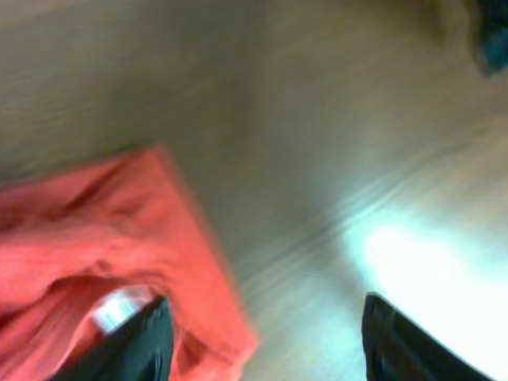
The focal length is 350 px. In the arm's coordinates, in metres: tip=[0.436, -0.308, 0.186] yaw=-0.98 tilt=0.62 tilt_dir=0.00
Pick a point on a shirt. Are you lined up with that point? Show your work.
Shirt: pixel (47, 286)
Where the gripper would land if lowered straight down: (180, 243)
Gap right in the picture ≈ -0.088 m
Gap up in the picture ≈ -0.025 m
Picture right, in the arm's axes = (cos(yaw), sin(yaw)) = (cos(-0.98), sin(-0.98)) = (0.557, -0.830)
Picture up, in the arm's axes = (-sin(yaw), cos(yaw)) = (0.830, 0.557)
Move = gap right · picture right + gap up · picture up = -0.088 · (0.557, -0.830) + (-0.025) · (0.830, 0.557) = (-0.070, 0.059) m
Target = tip + move = (0.436, -0.308) + (-0.070, 0.059) = (0.366, -0.249) m
Length of the move = √((-0.070)² + 0.059²) = 0.092 m
Lined up (within 0.02 m)? 0.092 ≥ 0.02, so no
